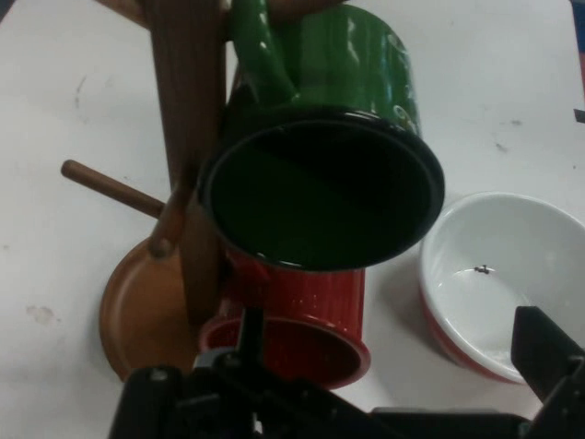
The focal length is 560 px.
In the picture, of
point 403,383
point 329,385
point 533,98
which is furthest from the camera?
point 533,98

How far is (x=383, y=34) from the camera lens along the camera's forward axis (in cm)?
21.7

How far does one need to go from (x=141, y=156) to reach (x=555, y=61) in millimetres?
464

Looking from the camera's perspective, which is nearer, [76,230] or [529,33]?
[76,230]

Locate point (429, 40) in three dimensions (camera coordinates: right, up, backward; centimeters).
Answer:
(15.3, 20.0, -62.4)

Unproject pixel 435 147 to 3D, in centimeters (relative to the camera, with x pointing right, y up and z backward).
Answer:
(13.8, 7.0, -54.1)

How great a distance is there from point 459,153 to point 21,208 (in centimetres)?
39.3

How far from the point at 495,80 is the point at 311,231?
0.437 m

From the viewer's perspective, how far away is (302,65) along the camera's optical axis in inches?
7.57

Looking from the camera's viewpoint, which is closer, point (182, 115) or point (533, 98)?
point (182, 115)

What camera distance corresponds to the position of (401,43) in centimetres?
22.8

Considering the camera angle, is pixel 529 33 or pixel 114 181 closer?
pixel 114 181

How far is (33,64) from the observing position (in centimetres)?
54.3

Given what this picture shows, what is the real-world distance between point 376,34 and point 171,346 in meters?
0.270

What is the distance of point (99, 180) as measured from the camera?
0.887 ft

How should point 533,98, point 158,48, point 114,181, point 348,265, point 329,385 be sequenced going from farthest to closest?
point 533,98 → point 329,385 → point 114,181 → point 348,265 → point 158,48

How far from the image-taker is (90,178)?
0.881 feet

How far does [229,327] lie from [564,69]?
1.638ft

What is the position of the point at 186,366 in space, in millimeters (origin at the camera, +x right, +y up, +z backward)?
(-74, -103, -390)

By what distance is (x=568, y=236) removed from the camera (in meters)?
0.435

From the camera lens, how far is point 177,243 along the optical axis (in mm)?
194

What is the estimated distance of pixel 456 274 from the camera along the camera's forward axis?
0.464 meters

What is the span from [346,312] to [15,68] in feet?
1.381
